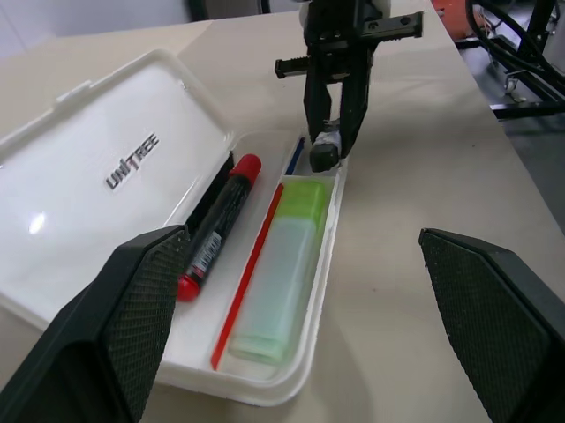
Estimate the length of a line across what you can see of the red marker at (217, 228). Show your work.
Physical span ≈ 1.6 cm
Edge pixels: (203, 221), (227, 233)
Span in pixels = √((227 - 203)² + (233 - 221)²) = 27 px
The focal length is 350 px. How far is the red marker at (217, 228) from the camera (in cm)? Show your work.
Depth = focal length × physical span / span in pixels = 350 × 1.6 / 27 = 20.7 cm
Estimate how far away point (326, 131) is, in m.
0.224
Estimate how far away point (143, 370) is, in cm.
6.9
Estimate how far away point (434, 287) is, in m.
0.095
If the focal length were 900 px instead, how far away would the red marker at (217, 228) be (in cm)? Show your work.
Depth = focal length × physical span / span in pixels = 900 × 1.6 / 27 = 53.3 cm
